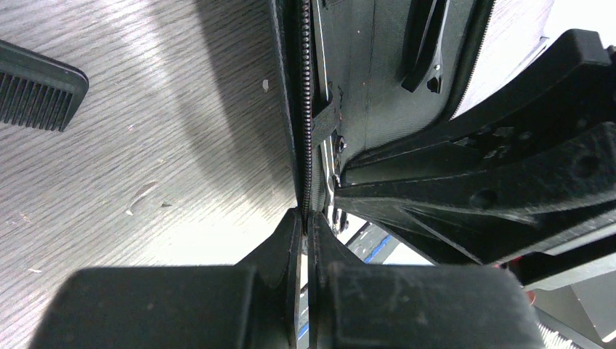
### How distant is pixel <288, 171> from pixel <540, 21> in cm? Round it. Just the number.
48

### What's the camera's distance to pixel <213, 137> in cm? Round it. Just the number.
14

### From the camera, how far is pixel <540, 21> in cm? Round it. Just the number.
44

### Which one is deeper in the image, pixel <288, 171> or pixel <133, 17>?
pixel <288, 171>

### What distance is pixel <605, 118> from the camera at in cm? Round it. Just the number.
11

